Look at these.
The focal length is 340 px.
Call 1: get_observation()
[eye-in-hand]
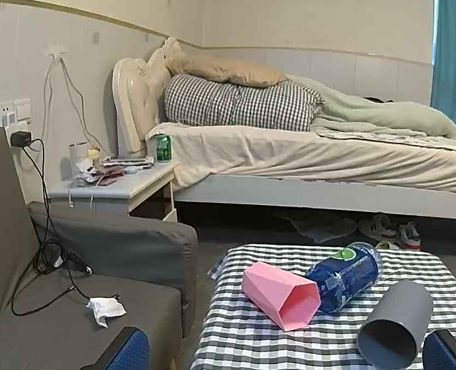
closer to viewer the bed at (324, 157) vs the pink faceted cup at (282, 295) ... The pink faceted cup.
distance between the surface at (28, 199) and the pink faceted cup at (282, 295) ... 42 inches.
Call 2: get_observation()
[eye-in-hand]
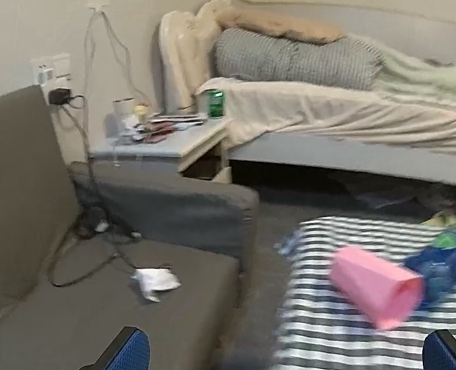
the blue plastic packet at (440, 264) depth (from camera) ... 12 inches.
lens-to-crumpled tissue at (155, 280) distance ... 26 inches.
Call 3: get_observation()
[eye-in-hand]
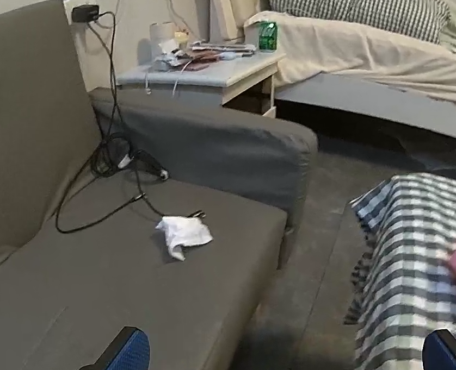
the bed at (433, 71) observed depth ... 41 inches.
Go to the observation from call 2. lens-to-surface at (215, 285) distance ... 28 inches.
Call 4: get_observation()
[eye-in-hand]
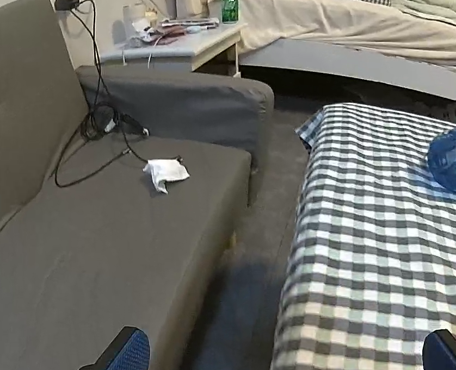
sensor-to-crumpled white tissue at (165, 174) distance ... 26 inches.
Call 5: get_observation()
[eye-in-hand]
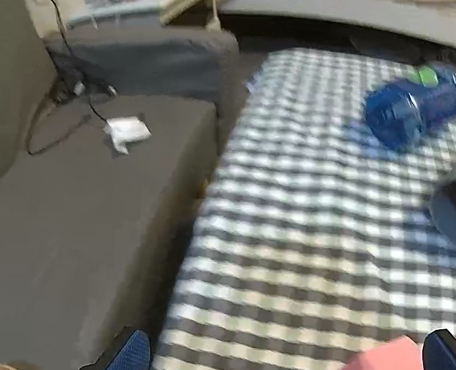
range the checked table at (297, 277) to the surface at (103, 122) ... 26 inches.
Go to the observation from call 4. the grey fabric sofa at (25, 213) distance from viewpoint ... 26 inches.
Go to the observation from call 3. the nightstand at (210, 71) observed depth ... 36 inches.
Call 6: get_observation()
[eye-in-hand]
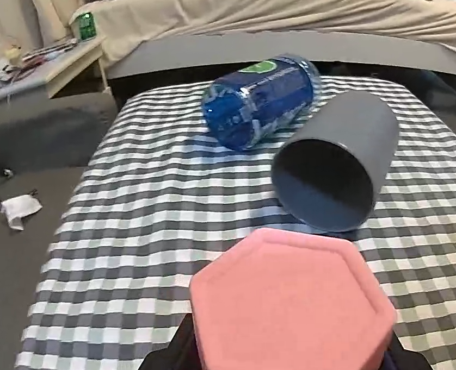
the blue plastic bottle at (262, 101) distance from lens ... 11 inches.
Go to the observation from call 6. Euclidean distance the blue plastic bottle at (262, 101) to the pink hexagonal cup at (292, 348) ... 9 inches.
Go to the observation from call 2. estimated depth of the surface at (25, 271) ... 27 inches.
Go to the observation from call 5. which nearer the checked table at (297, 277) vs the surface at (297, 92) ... The checked table at (297, 277).
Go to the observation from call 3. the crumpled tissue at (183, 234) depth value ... 21 inches.
